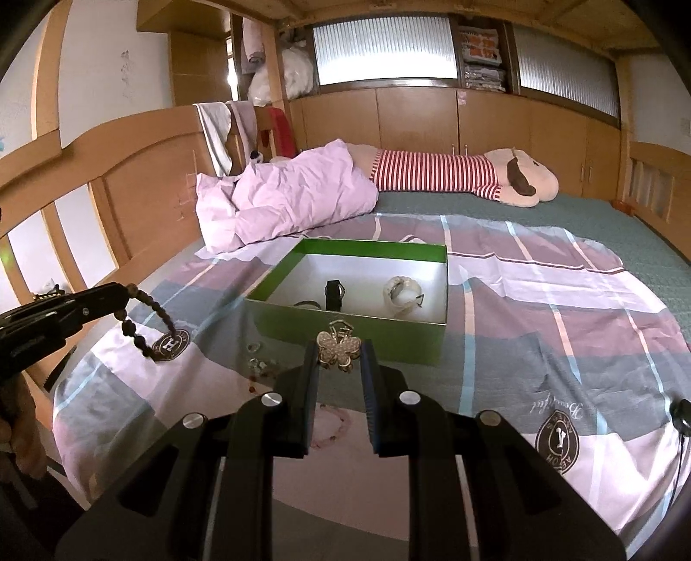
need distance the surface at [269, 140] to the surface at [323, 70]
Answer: 50.1 cm
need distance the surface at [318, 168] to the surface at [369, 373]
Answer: 78.3 cm
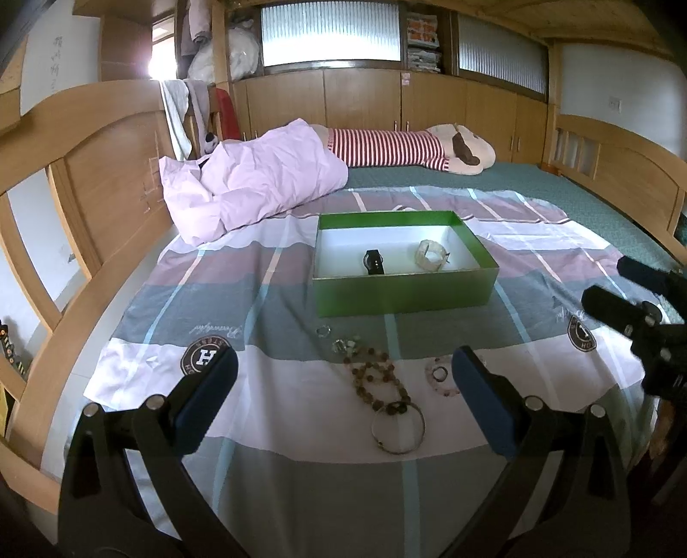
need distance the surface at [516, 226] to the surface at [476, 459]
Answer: 61.0 cm
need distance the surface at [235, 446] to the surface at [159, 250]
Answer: 53.3 cm
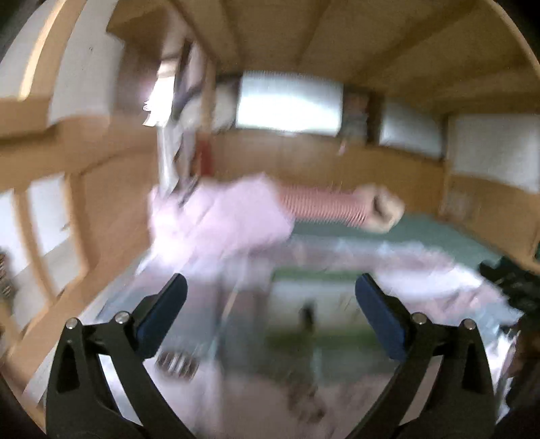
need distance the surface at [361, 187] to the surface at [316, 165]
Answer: 36.1 cm
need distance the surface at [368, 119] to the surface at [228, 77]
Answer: 112.8 cm
